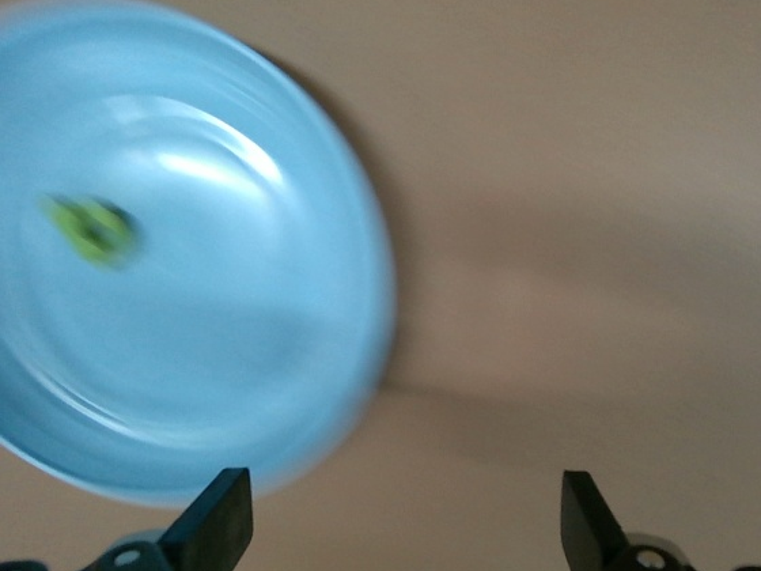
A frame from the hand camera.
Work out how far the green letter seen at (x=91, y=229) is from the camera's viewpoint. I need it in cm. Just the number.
21.6
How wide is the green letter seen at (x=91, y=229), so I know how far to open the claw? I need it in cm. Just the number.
2.2
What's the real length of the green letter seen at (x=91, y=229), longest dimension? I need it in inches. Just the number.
1.3
